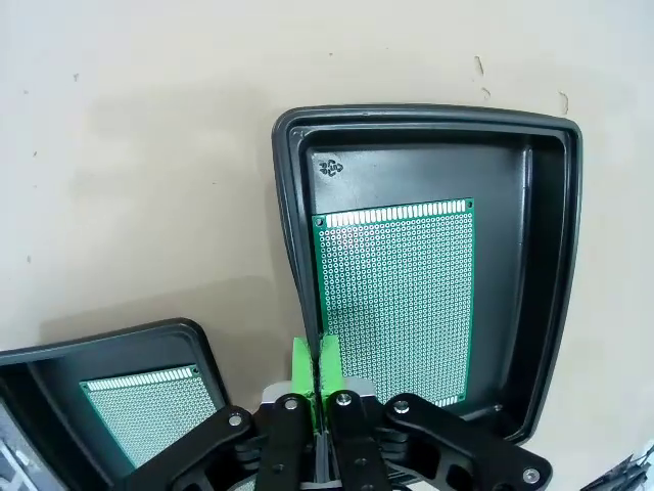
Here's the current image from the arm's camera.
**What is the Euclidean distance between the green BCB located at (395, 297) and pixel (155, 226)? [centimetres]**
11 cm

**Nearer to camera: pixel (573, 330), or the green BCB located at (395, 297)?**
The green BCB located at (395, 297) is nearer.

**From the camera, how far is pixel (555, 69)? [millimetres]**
Approximately 155 mm.

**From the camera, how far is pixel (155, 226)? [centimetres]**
15 cm from the camera.

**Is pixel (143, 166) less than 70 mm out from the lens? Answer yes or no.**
No

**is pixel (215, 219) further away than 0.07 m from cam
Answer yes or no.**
Yes

